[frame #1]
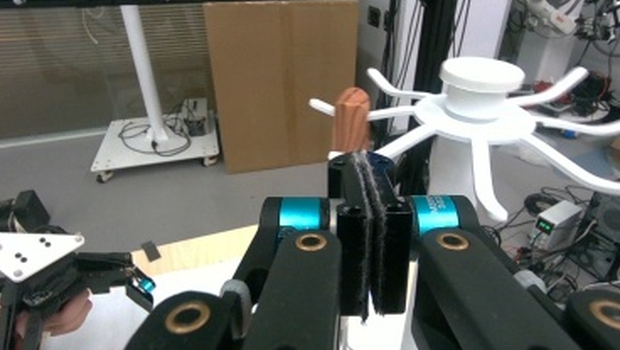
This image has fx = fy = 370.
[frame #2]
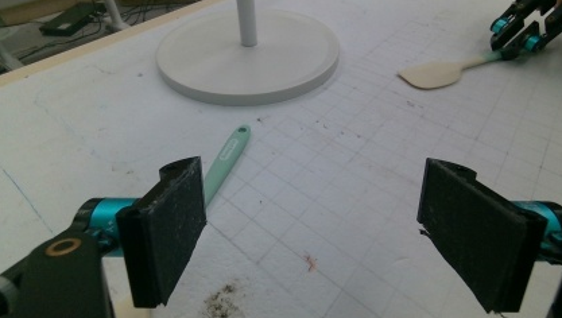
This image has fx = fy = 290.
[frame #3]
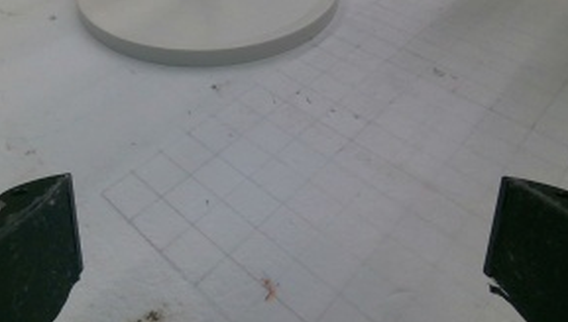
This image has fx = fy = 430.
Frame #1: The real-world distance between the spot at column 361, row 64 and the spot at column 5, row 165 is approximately 2.2 metres.
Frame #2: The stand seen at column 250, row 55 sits 0.3 metres from the camera.
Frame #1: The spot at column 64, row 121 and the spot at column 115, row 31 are 0.7 metres apart.
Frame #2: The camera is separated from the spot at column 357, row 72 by 0.3 metres.
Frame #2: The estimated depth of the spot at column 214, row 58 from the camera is 0.3 metres.
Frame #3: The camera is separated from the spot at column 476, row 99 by 0.3 metres.
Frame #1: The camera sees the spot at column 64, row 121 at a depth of 2.4 metres.
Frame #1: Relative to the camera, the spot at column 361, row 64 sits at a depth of 2.3 metres.
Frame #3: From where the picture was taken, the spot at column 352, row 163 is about 0.2 metres away.
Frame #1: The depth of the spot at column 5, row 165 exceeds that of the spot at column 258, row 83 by 0.3 metres.
